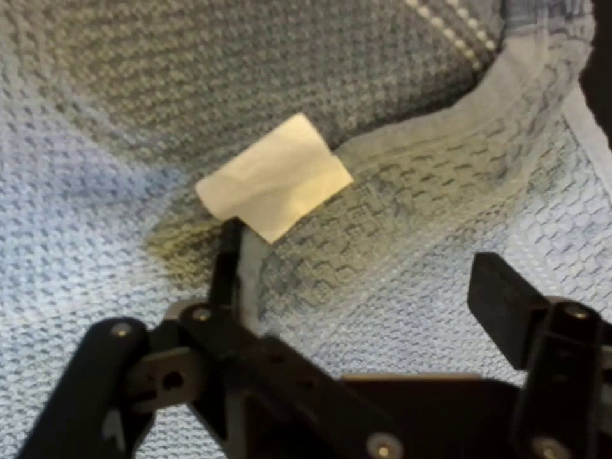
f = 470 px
depth to the white tag @ <273, 179> (mm) ... 145
pixel <233, 306> range from camera (mm) ... 127
pixel <268, 115> z distance from camera (mm) ... 146
pixel <28, 235> depth estimate (mm) ... 134
